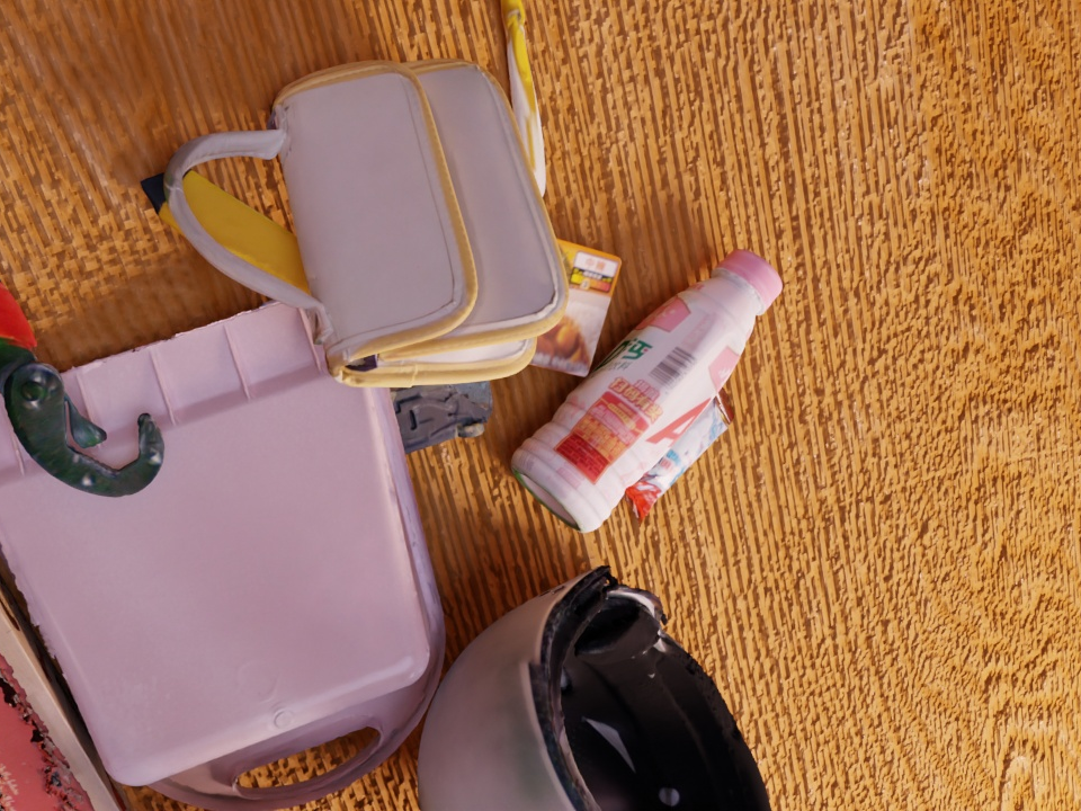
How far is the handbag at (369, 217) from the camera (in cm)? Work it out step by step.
Edge pixels: (172, 217), (550, 220)
Actual size: about 18.3 cm
Apparent size = sqrt((550 - 172)^2 + (220 - 217)^2) = 378 px
Focal length: about 1030 px
Depth = focal length * actual size / apparent size = 1030 * 18.3 / 378 = 49.9 cm
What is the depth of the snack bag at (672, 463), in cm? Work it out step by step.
Edge pixels: (728, 404), (632, 507)
Actual size: about 9.1 cm
Apparent size = sqrt((728 - 632)^2 + (507 - 404)^2) = 141 px
Depth = focal length * actual size / apparent size = 1030 * 9.1 / 141 = 66.5 cm
